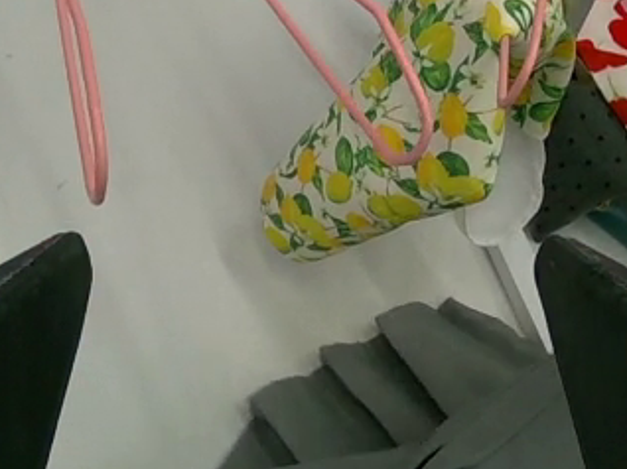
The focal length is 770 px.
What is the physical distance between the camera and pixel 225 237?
0.618 meters

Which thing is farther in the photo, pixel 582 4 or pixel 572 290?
pixel 582 4

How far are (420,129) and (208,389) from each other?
0.245 m

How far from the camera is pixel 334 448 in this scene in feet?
1.646

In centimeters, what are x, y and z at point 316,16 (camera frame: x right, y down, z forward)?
(0.3, -24.2, 83.4)

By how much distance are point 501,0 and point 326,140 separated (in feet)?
0.493

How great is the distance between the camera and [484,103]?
1.210 feet

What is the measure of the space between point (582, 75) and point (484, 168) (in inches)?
11.35

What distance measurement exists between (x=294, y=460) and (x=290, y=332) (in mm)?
107

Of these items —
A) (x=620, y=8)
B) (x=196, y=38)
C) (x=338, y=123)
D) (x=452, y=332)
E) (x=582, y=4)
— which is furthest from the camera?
(x=196, y=38)

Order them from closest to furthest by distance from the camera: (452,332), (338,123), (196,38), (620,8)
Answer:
(338,123) → (452,332) → (620,8) → (196,38)

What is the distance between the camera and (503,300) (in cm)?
63.5

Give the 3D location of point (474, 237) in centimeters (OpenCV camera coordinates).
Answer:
(10.9, 0.1, 52.5)

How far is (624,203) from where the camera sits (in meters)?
0.663

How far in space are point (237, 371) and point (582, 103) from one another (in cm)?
34.5

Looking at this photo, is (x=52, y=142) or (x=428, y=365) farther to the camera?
(x=52, y=142)

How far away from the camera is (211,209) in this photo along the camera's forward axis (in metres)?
0.633

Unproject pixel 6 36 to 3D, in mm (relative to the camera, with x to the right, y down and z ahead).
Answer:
(-289, -187, 712)

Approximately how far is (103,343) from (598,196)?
399 mm

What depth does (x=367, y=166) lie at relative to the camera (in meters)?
0.439

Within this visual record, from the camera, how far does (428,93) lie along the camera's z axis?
393mm

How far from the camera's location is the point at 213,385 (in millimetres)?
537

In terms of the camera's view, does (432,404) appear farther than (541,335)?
No
